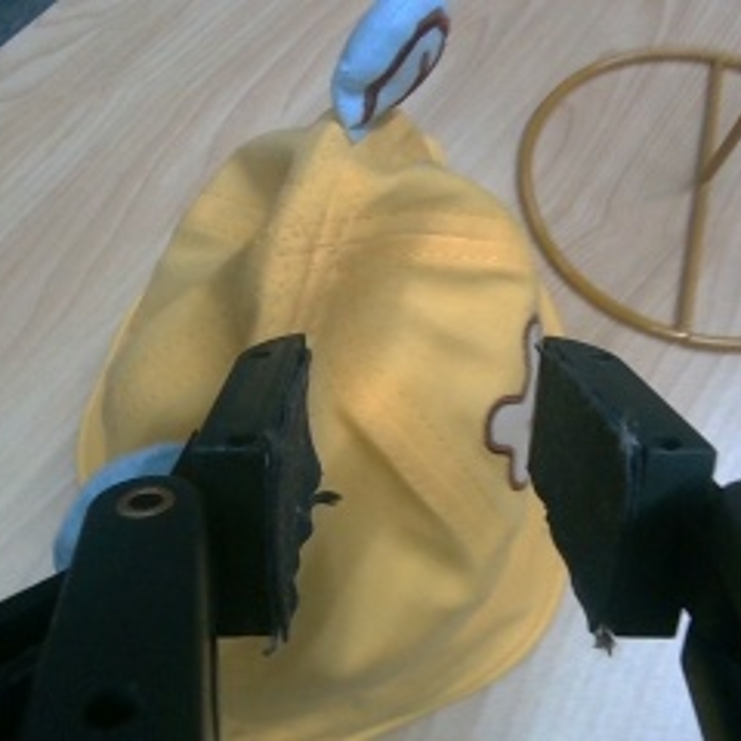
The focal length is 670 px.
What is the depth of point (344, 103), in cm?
15.1
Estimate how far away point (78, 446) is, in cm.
25.5
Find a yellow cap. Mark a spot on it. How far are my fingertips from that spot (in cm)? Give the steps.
Where the fingertips would meet: at (418, 415), depth: about 11.4 cm
Yellow cap: at (344, 245), depth: about 15.5 cm
Forward = object depth - fingertip depth = 15.5 - 11.4 = 4.1 cm
Right of the fingertips: about -1.4 cm
Down from the fingertips: about -3.7 cm
Total distance = sqrt(forward^2 + right^2 + down^2) = sqrt(4.1^2 + (-1.4)^2 + (-3.7)^2) = 5.7 cm
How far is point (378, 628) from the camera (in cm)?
16.5
